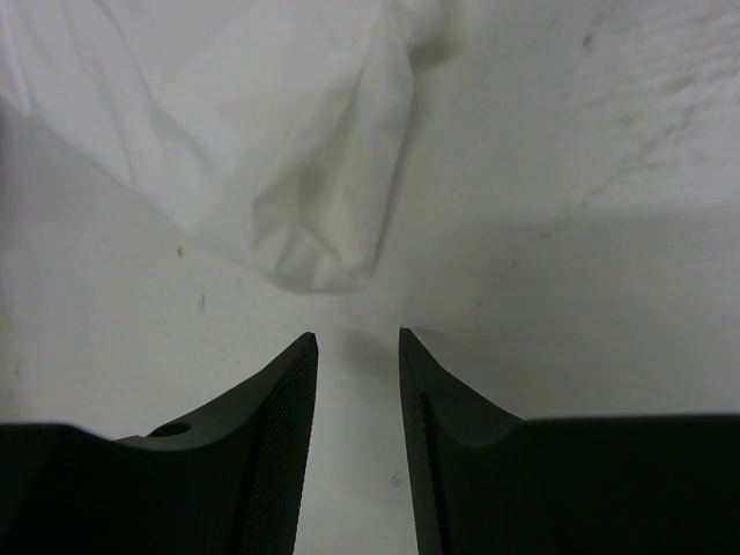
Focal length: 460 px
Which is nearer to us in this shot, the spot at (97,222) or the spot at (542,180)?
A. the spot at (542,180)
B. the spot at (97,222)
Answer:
A.
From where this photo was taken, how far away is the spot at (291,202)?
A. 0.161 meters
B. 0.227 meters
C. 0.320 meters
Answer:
A.
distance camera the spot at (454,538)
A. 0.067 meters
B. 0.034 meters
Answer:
A.
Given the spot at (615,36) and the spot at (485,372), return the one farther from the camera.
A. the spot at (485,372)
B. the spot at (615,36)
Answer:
A.
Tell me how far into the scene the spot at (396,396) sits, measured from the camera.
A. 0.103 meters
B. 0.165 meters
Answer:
B.
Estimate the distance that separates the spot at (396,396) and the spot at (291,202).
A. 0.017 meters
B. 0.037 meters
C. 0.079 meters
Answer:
C.
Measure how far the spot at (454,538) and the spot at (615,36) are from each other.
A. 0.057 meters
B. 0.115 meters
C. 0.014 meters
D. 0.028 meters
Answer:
B.
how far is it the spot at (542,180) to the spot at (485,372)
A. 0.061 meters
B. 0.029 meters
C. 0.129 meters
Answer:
A.
